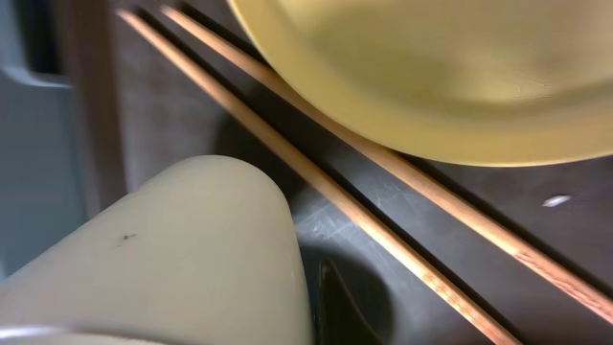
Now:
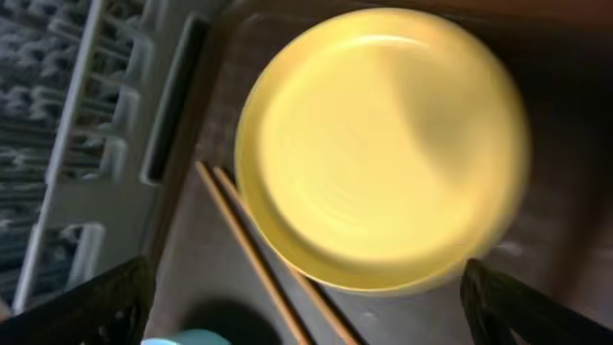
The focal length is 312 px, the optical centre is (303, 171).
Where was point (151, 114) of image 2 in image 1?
out of view
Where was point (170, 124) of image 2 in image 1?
out of view
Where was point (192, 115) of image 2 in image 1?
out of view
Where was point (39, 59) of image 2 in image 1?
out of view
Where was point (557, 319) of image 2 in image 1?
on the gripper
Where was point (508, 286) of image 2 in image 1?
on the gripper
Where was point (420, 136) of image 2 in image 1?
out of view
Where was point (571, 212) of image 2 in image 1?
out of view
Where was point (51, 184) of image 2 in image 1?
out of view
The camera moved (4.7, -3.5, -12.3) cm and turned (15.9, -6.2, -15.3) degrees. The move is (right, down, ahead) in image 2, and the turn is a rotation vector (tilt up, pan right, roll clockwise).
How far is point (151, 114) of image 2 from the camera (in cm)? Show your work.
Same point in image 1: out of view, so can't triangulate
Estimated depth ≈ 25.2 cm
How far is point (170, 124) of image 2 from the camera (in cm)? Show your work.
Same point in image 1: out of view, so can't triangulate
Estimated depth ≈ 26.9 cm
